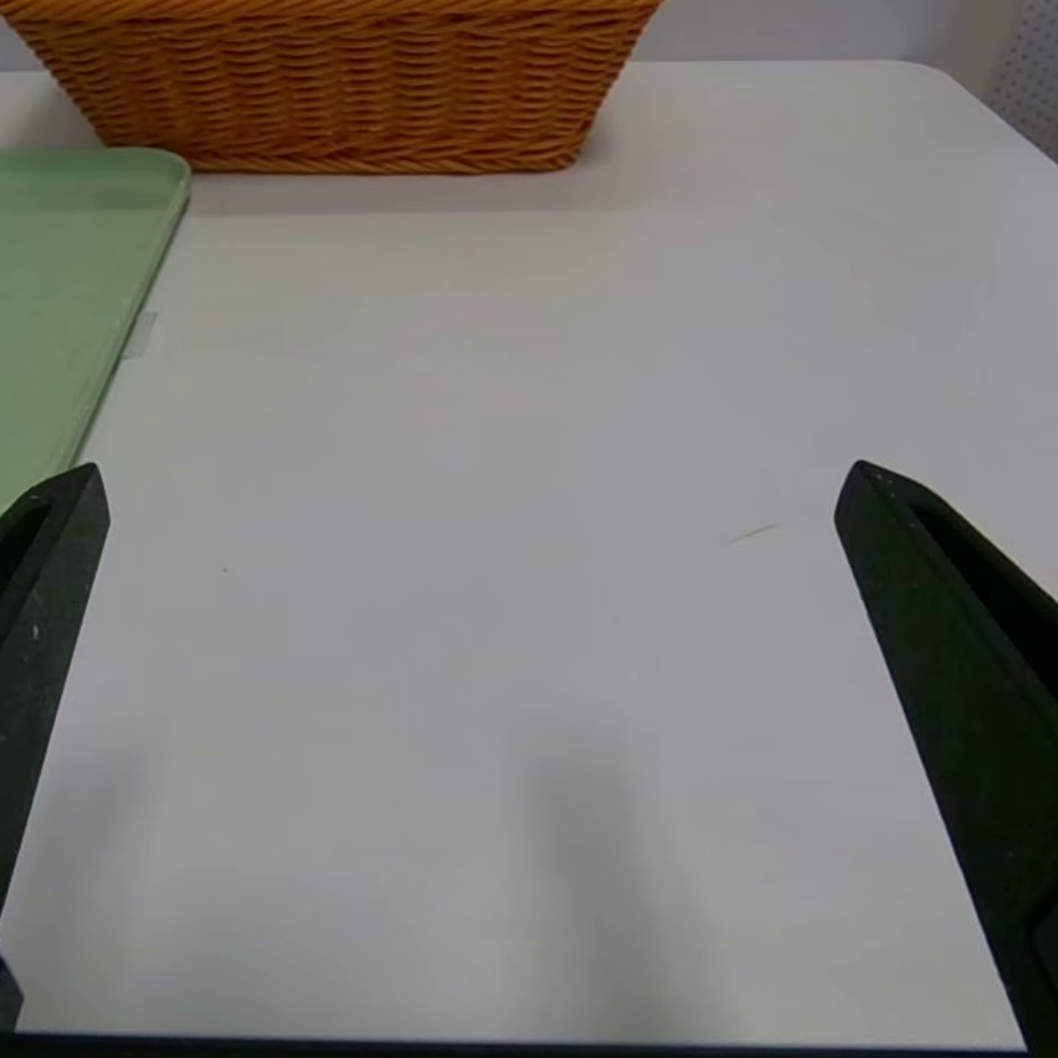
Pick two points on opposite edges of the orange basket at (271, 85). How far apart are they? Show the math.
True size: about 24.2 cm
Edges: (63, 86), (609, 86)
Size in pixels = 609 - 63 = 546 px
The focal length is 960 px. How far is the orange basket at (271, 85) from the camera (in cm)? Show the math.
Depth = focal length * true size / size in pixels = 960 * 24.2 / 546 = 42.5 cm
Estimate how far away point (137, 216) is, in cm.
41.9
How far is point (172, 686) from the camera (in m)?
0.228
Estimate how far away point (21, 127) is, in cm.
51.2
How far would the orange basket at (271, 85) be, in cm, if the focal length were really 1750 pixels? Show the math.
Depth = focal length * true size / size in pixels = 1750 * 24.2 / 546 = 77.6 cm
